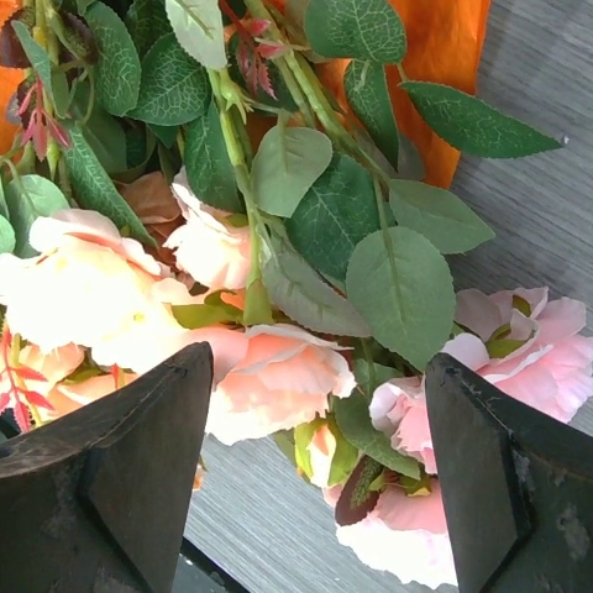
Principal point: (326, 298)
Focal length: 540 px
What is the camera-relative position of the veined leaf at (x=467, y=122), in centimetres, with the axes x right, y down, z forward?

(4.3, -5.4, 16.3)

